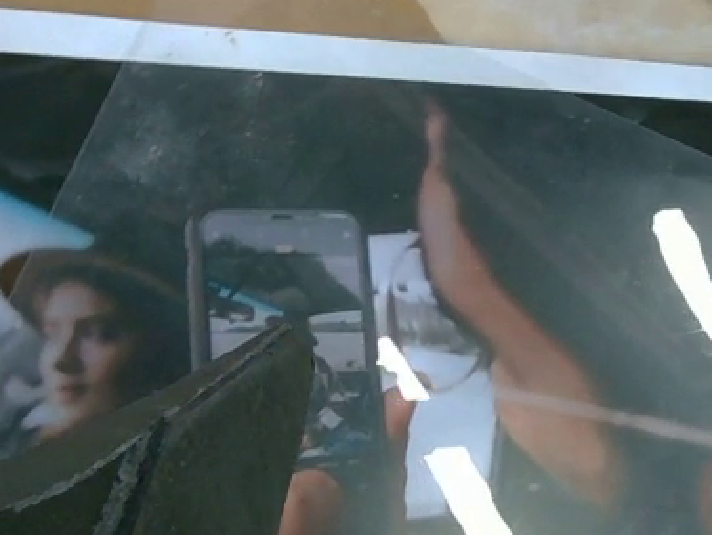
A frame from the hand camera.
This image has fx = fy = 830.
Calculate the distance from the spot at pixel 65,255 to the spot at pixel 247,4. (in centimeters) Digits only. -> 12.2
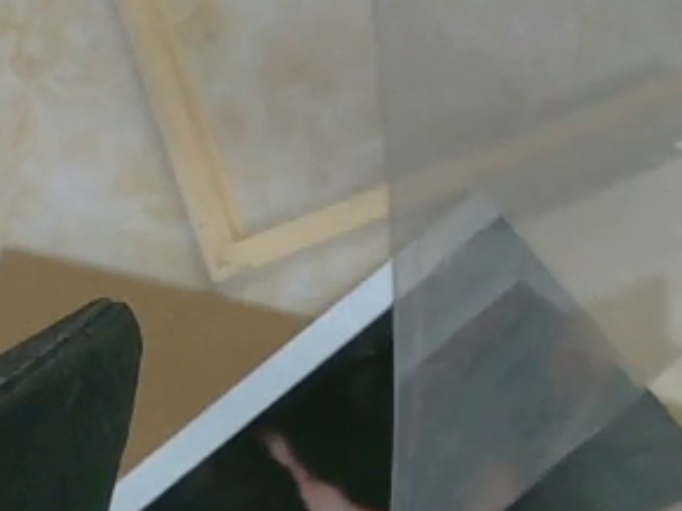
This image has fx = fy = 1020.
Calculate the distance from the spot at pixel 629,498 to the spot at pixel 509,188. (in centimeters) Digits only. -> 15.1
